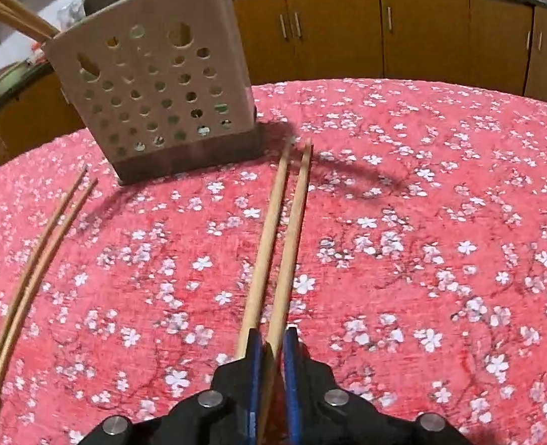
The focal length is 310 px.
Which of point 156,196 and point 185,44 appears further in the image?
point 156,196

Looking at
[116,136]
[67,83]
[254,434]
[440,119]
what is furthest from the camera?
[440,119]

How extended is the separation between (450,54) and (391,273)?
144.2cm

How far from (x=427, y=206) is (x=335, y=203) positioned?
5.7cm

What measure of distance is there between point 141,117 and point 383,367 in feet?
0.712

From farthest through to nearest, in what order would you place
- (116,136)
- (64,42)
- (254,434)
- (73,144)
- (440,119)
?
(73,144)
(440,119)
(116,136)
(64,42)
(254,434)

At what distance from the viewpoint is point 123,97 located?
0.189 metres

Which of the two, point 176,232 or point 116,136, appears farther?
point 116,136

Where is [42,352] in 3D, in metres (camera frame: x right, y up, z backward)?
(-0.146, -0.076, -0.141)

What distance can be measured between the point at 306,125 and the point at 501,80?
1528 millimetres

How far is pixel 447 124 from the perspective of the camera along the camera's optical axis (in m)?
0.235

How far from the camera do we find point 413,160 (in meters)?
0.204

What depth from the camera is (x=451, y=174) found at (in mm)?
189

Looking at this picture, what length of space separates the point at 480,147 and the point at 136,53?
10.34 inches

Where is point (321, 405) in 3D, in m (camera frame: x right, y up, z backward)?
(0.012, -0.045, -0.067)

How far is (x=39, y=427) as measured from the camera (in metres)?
0.106

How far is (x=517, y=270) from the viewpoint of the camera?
0.129 meters

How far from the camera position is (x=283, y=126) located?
0.858 ft

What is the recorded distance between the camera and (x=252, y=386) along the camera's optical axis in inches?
3.01

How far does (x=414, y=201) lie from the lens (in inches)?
6.90

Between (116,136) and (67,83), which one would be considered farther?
(116,136)

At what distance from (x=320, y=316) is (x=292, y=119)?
0.626ft

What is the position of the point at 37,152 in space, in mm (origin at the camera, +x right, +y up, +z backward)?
(-383, 128, -392)
